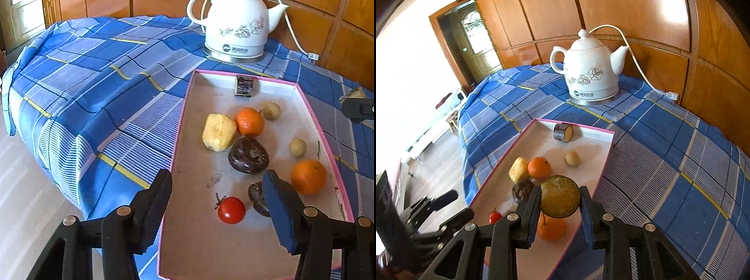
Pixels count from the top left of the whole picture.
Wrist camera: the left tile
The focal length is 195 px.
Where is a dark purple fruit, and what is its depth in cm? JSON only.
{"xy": [249, 155], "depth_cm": 20.5}
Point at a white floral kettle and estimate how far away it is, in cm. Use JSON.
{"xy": [236, 24], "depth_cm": 37.1}
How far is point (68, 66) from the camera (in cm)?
36.7
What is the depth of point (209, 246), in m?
0.151
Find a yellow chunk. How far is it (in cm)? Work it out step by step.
Position in the image: (218, 132)
Opposite edges: (214, 151), (224, 114)
Apparent size = √((224 - 214)² + (151 - 114)²) = 38 px
Actual size ≈ 4.5 cm
Depth = focal length × actual size / apparent size = 195 × 4.5 / 38 = 23.1 cm
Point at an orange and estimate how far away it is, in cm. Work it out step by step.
Position in the image: (249, 122)
Opposite edges: (235, 122), (264, 122)
Apparent size = 264 - 235 = 29 px
Actual size ≈ 3.7 cm
Depth = focal length × actual size / apparent size = 195 × 3.7 / 29 = 24.9 cm
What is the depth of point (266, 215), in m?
0.165
